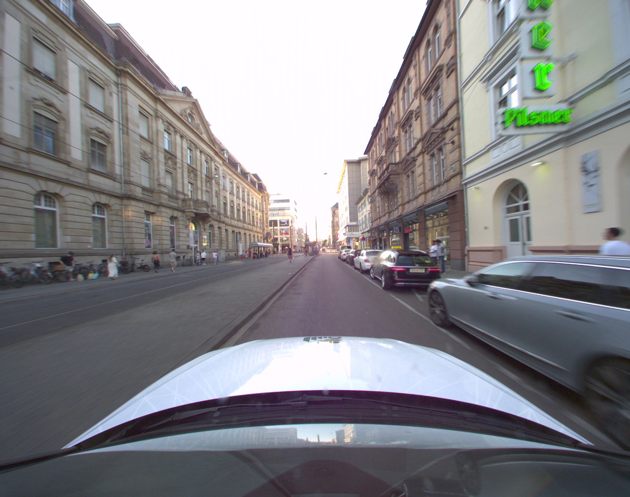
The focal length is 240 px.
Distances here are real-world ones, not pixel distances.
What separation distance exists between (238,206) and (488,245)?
148 ft

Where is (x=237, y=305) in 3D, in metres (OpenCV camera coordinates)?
(-2.10, 1.47, 6.00)

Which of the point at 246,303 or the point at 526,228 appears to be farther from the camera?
the point at 526,228

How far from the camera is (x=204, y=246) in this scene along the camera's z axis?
31.5 m

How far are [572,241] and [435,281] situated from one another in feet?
18.1

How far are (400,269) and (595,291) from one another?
5836 mm

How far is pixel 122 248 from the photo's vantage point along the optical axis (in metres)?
19.7

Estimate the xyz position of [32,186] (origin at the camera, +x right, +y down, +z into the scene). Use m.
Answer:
(-16.73, -3.49, 13.75)

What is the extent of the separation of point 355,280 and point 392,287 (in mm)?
2322

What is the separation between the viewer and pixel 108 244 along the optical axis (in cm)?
1883

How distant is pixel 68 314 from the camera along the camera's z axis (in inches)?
236

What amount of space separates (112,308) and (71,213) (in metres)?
15.0

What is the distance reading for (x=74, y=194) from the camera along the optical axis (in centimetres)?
1609

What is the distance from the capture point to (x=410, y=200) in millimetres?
18842

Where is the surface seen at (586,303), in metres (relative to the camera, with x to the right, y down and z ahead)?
(2.42, 0.51, 2.13)

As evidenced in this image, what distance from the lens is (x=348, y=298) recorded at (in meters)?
7.28

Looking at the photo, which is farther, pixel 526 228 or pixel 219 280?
pixel 219 280

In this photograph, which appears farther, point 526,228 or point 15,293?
point 15,293

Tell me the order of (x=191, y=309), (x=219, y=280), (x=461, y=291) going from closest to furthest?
(x=461, y=291)
(x=191, y=309)
(x=219, y=280)

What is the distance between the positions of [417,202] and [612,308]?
55.4ft

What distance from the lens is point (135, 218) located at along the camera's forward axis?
66.9ft

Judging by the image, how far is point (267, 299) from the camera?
6.93 m

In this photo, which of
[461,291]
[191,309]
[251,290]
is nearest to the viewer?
[461,291]
